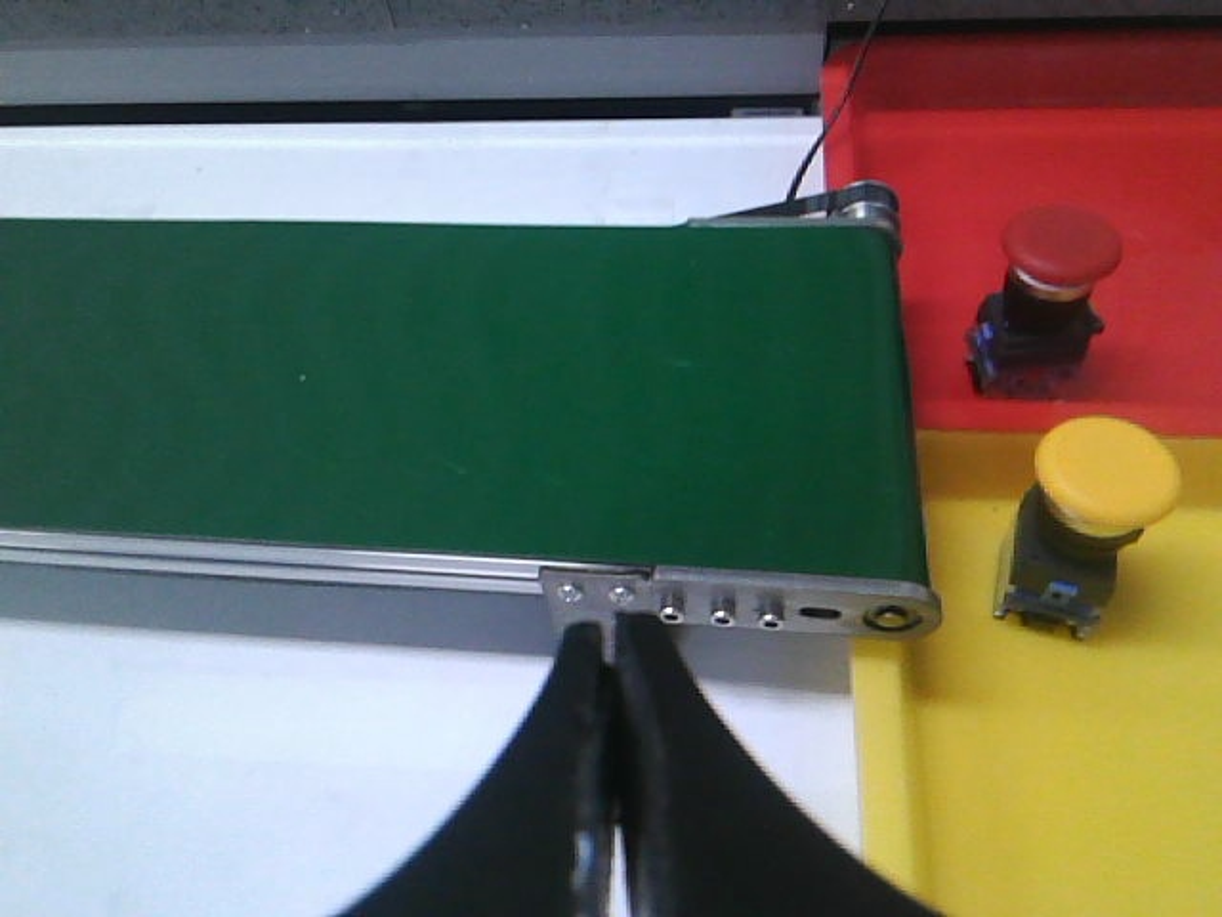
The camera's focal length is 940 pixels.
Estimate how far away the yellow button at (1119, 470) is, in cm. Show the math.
True size ≈ 3.7 cm
Endpoints: (1045, 490), (1172, 456)
Apparent size = sqrt((1172 - 1045)^2 + (490 - 456)^2) = 131 px
Distance from the camera = focal length * true size / apparent size = 940 * 3.7 / 131 = 26.5 cm
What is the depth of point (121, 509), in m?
0.30
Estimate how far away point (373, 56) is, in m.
0.52
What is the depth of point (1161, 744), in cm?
29.6
